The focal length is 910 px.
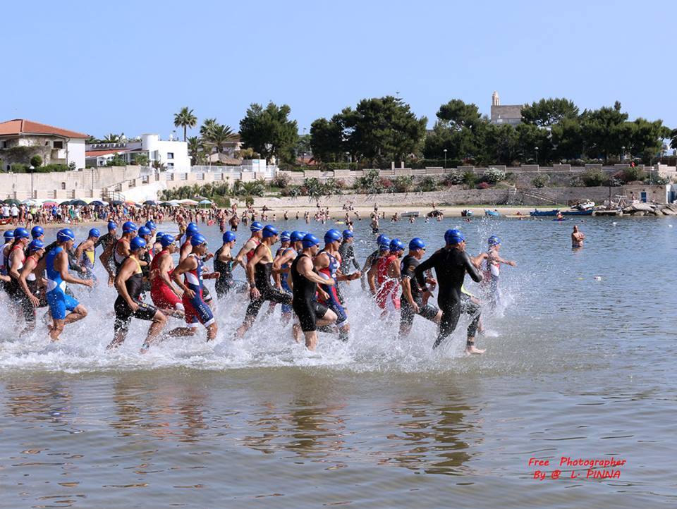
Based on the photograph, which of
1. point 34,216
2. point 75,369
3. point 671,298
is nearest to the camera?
point 75,369

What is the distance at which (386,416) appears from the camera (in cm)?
961

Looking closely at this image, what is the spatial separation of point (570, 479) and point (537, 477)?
27 cm

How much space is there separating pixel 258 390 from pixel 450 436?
2899 millimetres

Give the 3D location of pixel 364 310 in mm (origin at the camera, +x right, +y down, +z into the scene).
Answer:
(416, 905, 14648)

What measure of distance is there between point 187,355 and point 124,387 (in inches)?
72.1

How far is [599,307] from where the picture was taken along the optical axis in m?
19.5

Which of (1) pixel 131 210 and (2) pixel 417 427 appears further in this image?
(1) pixel 131 210

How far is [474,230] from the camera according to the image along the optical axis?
204ft

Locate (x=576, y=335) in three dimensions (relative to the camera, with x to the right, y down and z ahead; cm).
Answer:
(401, 137, 1530)

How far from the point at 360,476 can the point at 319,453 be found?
2.42 ft

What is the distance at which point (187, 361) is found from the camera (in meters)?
12.5

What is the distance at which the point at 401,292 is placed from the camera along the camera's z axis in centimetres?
1304

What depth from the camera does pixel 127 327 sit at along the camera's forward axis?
12.3m

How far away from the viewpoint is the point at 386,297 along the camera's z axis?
44.4ft

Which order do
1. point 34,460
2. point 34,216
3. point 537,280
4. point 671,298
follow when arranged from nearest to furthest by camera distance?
point 34,460 → point 671,298 → point 537,280 → point 34,216

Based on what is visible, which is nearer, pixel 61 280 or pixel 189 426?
pixel 189 426

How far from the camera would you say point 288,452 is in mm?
8297

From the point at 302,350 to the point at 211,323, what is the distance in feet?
4.76

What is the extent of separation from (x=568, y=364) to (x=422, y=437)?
442cm

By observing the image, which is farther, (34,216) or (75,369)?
(34,216)

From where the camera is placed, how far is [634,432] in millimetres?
8898

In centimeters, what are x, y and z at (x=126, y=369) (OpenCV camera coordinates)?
(-281, 152, 1204)
